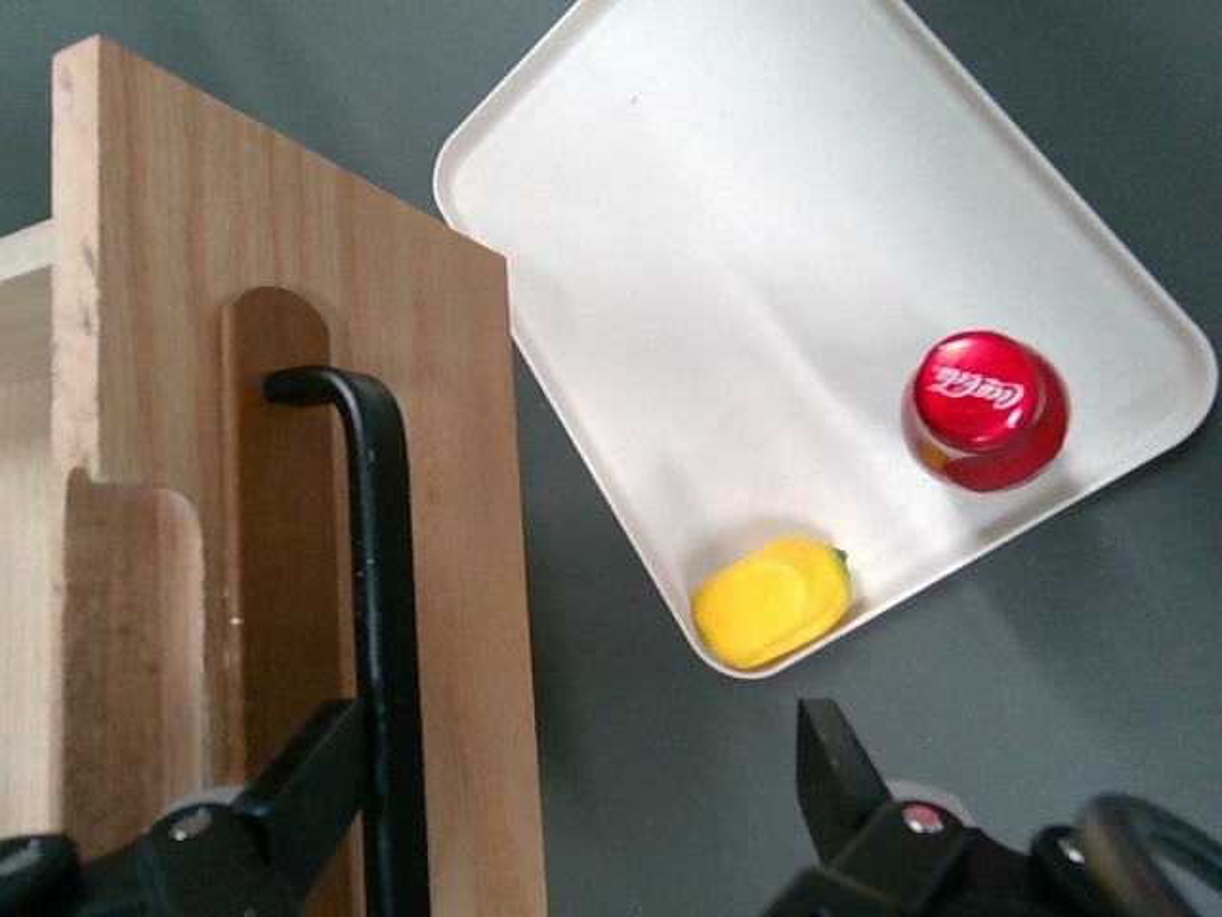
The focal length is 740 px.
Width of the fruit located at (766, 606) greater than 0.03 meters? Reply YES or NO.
YES

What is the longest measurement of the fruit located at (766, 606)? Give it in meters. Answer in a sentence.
It's 0.078 meters long.

